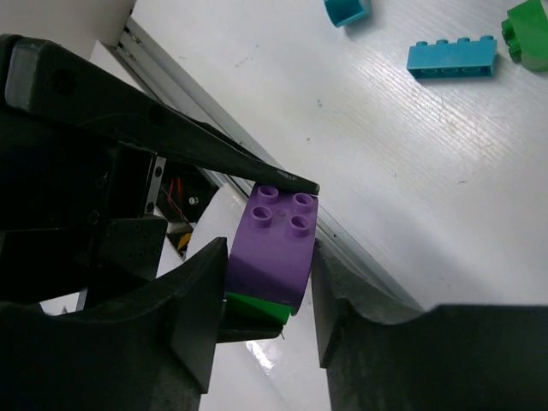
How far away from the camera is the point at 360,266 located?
349 millimetres

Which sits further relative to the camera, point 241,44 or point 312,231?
point 241,44

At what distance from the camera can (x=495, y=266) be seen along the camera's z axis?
28.1 centimetres

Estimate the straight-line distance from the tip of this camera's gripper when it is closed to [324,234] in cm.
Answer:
23.1

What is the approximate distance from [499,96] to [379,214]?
142 mm

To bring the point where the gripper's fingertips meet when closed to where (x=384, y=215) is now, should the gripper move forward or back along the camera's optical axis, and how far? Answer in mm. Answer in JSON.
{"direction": "forward", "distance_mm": 183}

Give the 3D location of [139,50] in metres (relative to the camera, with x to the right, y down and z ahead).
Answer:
(-0.234, -0.253, 0.550)

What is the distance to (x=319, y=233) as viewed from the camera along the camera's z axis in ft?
1.235

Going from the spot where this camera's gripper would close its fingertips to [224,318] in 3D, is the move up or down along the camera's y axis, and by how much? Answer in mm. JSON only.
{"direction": "down", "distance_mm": 34}

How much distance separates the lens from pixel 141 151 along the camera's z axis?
0.179m

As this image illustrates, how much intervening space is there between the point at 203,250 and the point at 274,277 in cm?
2.9

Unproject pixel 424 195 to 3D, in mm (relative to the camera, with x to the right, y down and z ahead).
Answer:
(132, -7, 310)

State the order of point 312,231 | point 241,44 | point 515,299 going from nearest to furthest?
point 312,231, point 515,299, point 241,44

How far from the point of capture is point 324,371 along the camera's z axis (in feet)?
0.278

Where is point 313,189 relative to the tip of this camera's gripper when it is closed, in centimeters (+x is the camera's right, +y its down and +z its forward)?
(2.1, -2.6, 1.3)

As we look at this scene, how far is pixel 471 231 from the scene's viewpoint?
11.40 inches

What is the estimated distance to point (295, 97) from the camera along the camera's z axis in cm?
38.2

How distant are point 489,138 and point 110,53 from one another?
594mm

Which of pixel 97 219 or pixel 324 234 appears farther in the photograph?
pixel 324 234

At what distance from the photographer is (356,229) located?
0.349m

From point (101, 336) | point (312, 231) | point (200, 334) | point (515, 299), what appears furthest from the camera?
point (515, 299)

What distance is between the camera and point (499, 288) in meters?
0.280

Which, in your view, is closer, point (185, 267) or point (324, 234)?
point (185, 267)

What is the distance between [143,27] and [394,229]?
1.635 ft

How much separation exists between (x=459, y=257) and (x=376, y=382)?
11.19 inches

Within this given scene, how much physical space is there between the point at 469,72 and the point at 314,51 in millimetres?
161

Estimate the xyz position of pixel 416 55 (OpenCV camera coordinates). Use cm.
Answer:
(11.4, -12.4, 28.0)
